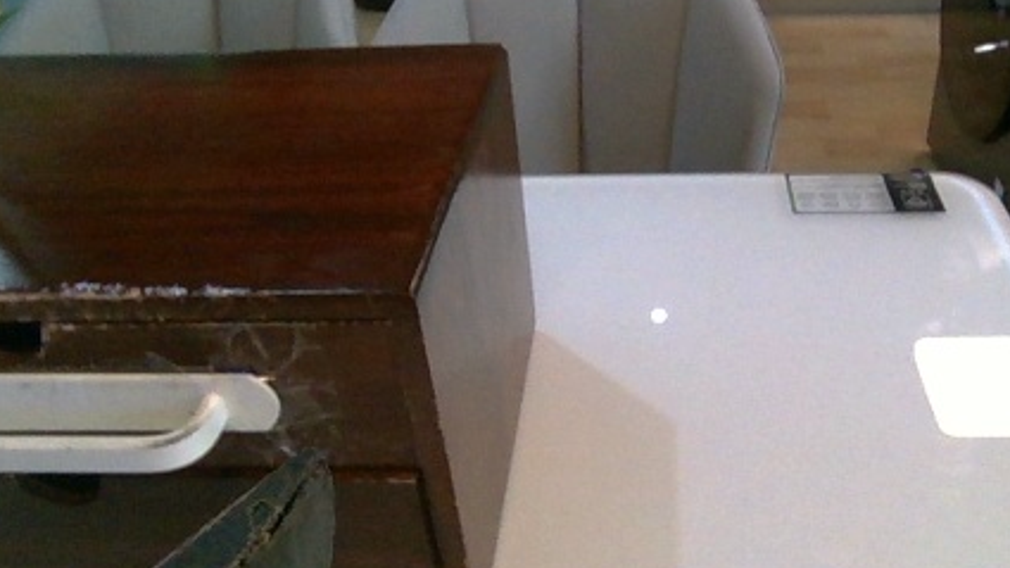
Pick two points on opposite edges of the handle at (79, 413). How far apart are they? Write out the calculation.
True size: about 4.0 cm
Edges: (79, 374), (79, 474)
Apparent size = 474 - 374 = 100 px
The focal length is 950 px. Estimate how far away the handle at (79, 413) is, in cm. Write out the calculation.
Depth = focal length * true size / apparent size = 950 * 4.0 / 100 = 38.0 cm
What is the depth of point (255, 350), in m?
0.372
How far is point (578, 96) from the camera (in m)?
1.263
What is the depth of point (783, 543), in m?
0.536
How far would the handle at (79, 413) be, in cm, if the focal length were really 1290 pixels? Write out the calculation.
Depth = focal length * true size / apparent size = 1290 * 4.0 / 100 = 51.6 cm
